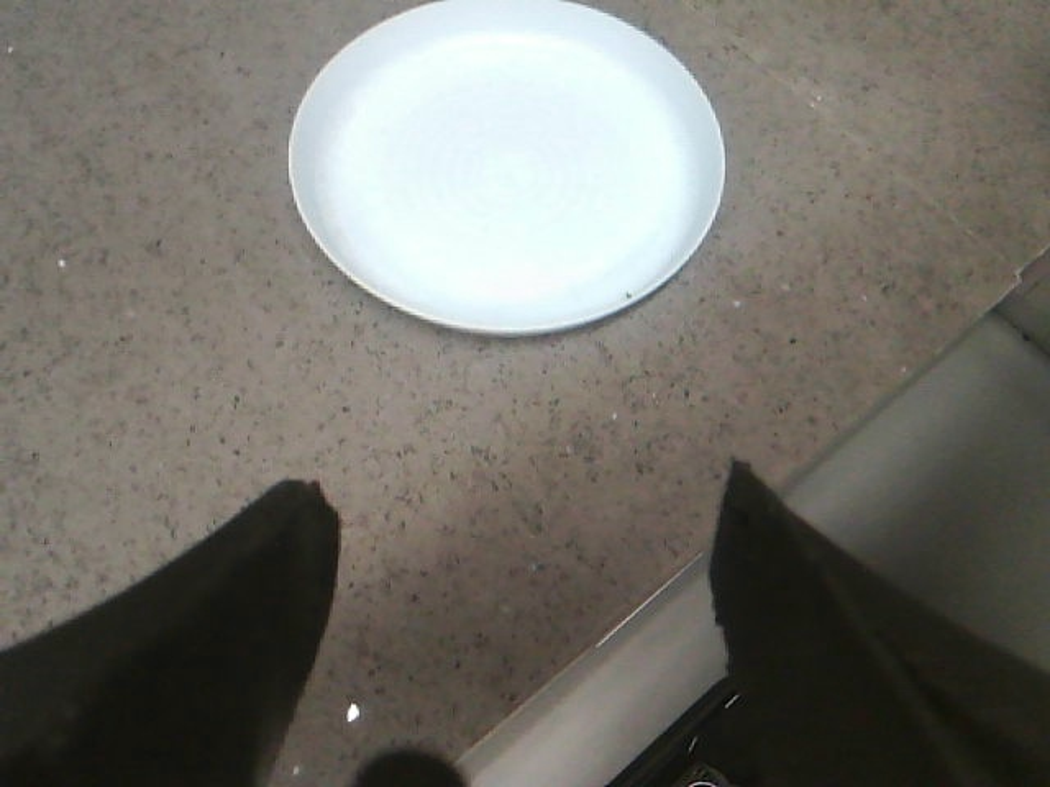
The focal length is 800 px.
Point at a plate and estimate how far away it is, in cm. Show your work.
Pixel: (509, 163)
Edges: (289, 167), (724, 167)
Span in pixels = 724 − 289 = 435 px
Physical span ≈ 18.2 cm
Depth = focal length × physical span ÷ span in pixels = 800 × 18.2 ÷ 435 = 33.5 cm
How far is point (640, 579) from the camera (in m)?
0.284
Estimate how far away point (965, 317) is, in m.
0.336
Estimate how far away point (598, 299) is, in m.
0.326
